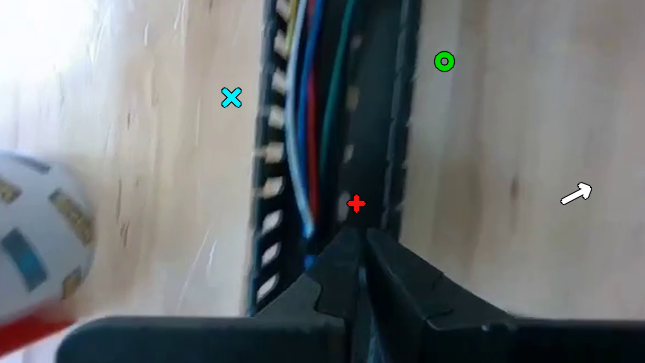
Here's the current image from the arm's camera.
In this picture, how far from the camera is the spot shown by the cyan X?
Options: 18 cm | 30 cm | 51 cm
18 cm
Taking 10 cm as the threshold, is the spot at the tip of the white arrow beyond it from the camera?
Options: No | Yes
Yes
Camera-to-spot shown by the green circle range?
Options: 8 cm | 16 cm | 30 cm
16 cm
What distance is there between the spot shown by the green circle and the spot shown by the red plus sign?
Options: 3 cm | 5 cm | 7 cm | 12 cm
7 cm
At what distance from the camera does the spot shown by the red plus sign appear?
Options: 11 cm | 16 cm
16 cm
